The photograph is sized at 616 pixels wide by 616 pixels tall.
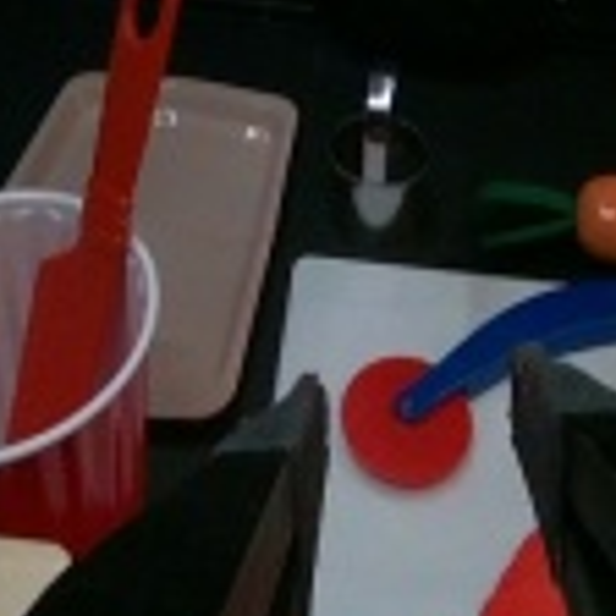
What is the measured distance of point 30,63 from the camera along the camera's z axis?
0.58m

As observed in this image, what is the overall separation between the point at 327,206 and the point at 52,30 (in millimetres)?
236

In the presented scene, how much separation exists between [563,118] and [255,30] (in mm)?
219

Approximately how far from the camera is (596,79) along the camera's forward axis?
58.8cm

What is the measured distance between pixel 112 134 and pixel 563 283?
26.6 cm

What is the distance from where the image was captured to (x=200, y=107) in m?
0.54

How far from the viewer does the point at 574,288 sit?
17.47 inches

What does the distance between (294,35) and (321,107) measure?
0.07 meters

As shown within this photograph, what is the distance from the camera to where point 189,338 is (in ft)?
1.41

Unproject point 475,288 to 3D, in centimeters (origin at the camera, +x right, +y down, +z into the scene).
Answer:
(9.0, -0.8, 45.5)

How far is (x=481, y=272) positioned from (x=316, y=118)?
0.14 metres

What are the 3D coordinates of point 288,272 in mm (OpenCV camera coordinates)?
(-9, -15, 463)

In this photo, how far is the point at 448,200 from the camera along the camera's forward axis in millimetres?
502

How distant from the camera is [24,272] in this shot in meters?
0.33

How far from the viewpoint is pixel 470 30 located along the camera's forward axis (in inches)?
23.15

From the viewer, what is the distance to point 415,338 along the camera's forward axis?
43.2cm

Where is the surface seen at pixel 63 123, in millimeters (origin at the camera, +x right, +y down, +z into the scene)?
(-144, -83, 527)

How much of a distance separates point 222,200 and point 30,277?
18.0 centimetres
